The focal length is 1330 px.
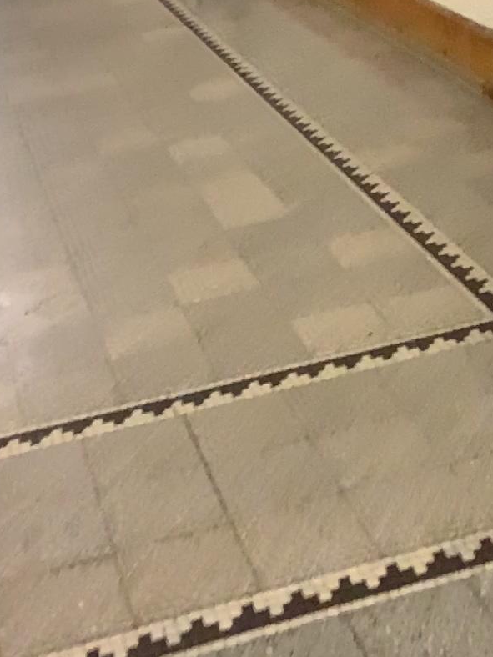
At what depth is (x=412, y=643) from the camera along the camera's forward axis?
78.0 inches

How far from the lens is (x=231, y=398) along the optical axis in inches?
107

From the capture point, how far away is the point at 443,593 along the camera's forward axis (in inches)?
81.5

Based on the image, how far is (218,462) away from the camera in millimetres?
2493

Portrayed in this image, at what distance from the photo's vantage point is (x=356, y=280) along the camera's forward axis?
312cm

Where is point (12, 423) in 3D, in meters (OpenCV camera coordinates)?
(-0.46, 0.19, 2.71)

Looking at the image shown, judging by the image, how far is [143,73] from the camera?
487 centimetres

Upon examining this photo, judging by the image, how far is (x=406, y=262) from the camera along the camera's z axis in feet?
10.4

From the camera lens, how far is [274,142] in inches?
160

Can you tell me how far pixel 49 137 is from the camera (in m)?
4.33

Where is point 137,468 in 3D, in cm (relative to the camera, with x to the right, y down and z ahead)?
(-20, 25, 251)
